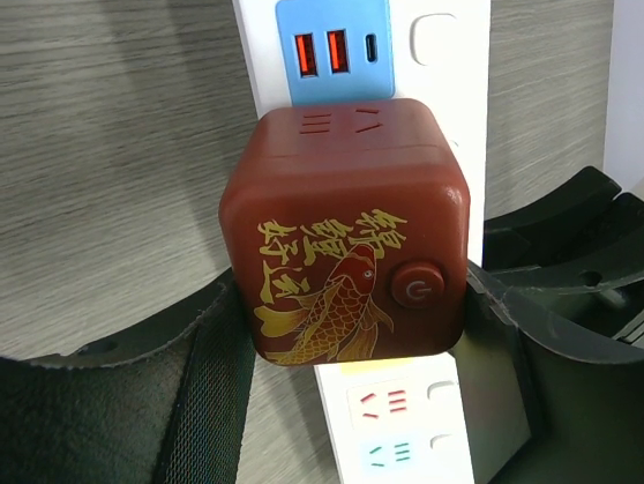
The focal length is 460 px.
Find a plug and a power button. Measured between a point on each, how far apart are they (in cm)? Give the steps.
Plug: at (344, 203), depth ≈ 9.6 cm
Power button: at (419, 284), depth ≈ 10.5 cm
Offset across the image ≈ 2.5 cm
Depth offset = 10.5 - 9.6 = 0.9 cm
Distance = √(offset across the image² + depth offset²) = √(2.5² + 0.9²) = 2.7 cm
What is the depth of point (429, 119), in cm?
12.7
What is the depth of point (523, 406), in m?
0.080
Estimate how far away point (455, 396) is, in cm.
21.1
